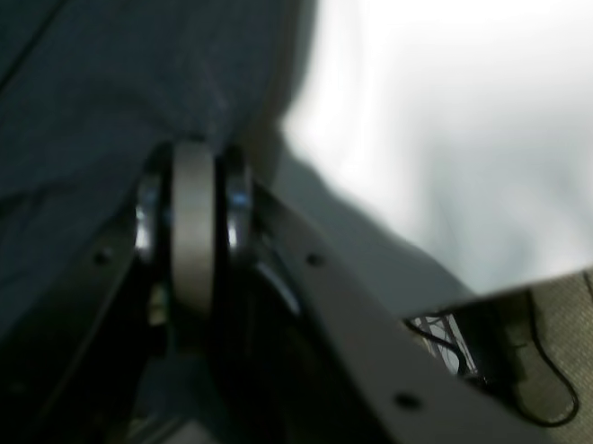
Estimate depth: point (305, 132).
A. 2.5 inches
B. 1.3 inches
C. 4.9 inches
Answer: C.
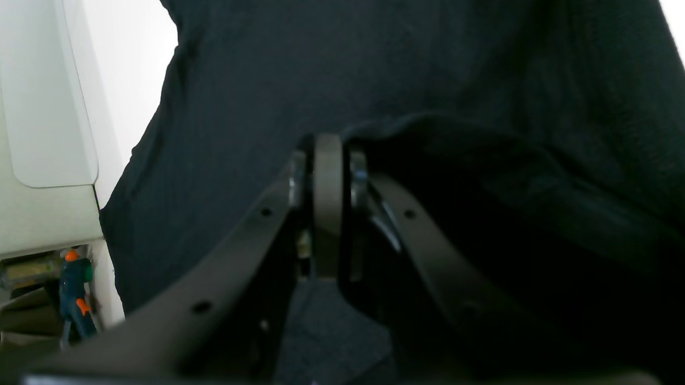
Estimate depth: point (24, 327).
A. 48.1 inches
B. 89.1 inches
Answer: A.
